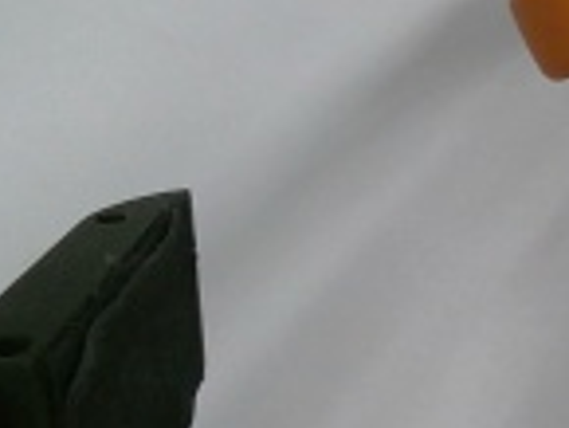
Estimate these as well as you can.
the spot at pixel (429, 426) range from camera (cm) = 22.9
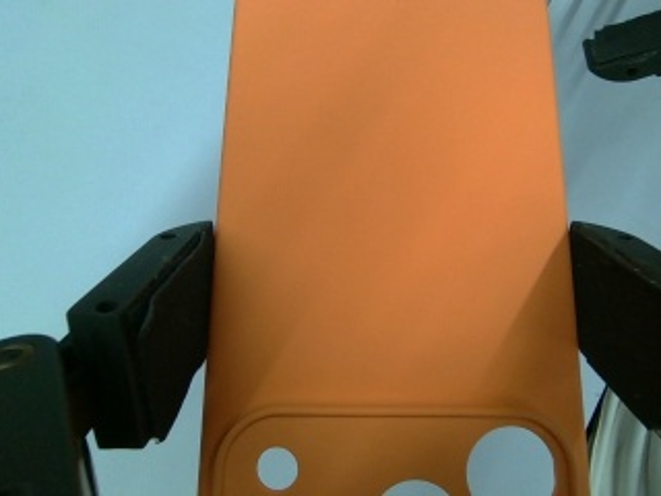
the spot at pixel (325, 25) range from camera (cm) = 9.9
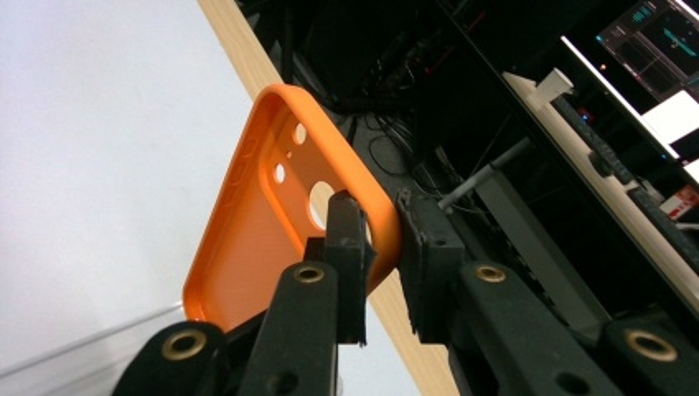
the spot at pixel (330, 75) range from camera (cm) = 167.9
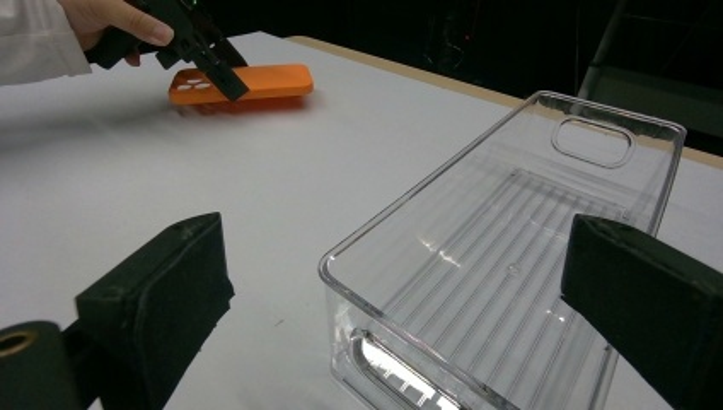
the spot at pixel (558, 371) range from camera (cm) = 18.6
